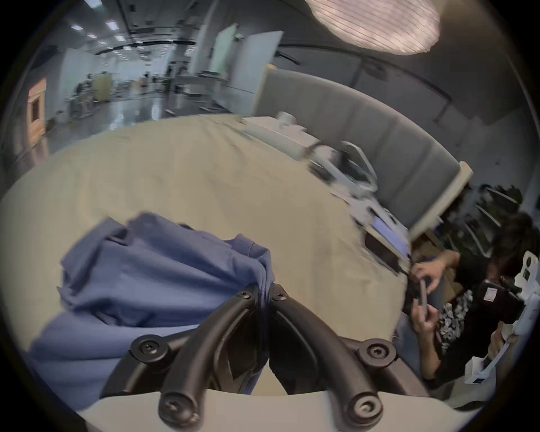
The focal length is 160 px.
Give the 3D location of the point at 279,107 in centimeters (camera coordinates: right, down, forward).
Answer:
(4.5, -51.6, 63.8)

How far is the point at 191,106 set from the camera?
2.030 meters

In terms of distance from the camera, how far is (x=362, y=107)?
43.1cm

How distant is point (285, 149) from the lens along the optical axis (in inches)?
19.15

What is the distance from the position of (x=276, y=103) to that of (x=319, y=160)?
1.377 ft

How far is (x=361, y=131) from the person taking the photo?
0.478m

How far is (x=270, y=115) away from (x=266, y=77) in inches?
8.53

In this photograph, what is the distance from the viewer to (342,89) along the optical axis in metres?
0.441

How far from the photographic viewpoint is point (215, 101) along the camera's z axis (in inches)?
96.67

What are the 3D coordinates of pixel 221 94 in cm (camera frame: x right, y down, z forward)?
(-90.3, -225.1, 229.9)

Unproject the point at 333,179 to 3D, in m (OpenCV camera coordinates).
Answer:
(0.198, -0.117, 0.468)

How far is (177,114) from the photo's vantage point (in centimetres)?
169.1

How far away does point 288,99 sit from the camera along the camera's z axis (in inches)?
23.45

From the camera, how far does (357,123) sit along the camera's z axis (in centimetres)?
47.2
